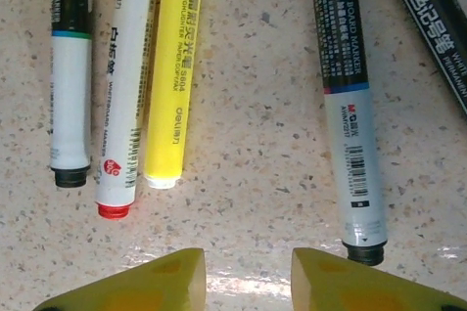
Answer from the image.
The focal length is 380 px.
### The black marker at (446,33) sideways from the fingers: how far?
About 63 mm to the right, I think.

### Question for the scene: gripper goes 23 mm ahead in its facing direction — is the black marker at (446,33) still beyond it?
Yes

